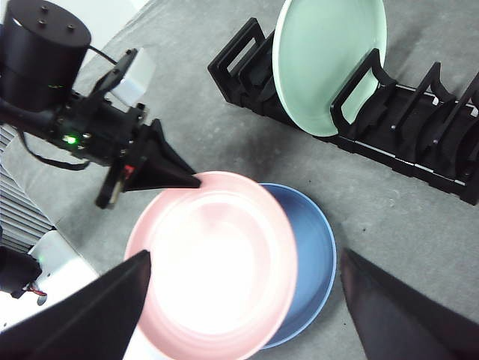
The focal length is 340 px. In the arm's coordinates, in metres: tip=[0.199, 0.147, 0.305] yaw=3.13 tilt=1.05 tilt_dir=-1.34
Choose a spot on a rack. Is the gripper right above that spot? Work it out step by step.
Rack: at (419, 127)
Where the gripper would land: below the image
Error right in the image ≈ 0.127 m
Error up in the image ≈ 0.244 m
Image right, in the arm's axes = (cos(yaw), sin(yaw)) = (cos(3.13), sin(3.13)) = (-1.000, 0.012)
Image up, in the arm's axes = (-sin(yaw), cos(yaw)) = (-0.012, -1.000)
Move = error right × image right + error up × image up = 0.127 × (-1.000, 0.012) + 0.244 × (-0.012, -1.000) = (-0.130, -0.242) m
Goal = tip + move = (0.199, 0.147) + (-0.130, -0.242) = (0.069, -0.095) m
Distance to move = √((-0.130)² + (-0.242)²) = 0.275 m
Lined up (within 0.02 m)? 0.275 ≥ 0.02, so no
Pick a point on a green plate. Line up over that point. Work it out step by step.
Green plate: at (329, 56)
Where the gripper would land: below the image
Error right in the image ≈ 0.045 m
Error up in the image ≈ 0.333 m
Image right, in the arm's axes = (cos(yaw), sin(yaw)) = (cos(3.13), sin(3.13)) = (-1.000, 0.012)
Image up, in the arm's axes = (-sin(yaw), cos(yaw)) = (-0.012, -1.000)
Move = error right × image right + error up × image up = 0.045 × (-1.000, 0.012) + 0.333 × (-0.012, -1.000) = (-0.049, -0.332) m
Goal = tip + move = (0.199, 0.147) + (-0.049, -0.332) = (0.150, -0.185) m
Distance to move = √((-0.049)² + (-0.332)²) = 0.336 m
Lined up before the move (within 0.02 m)? 0.336 ≥ 0.02, so no
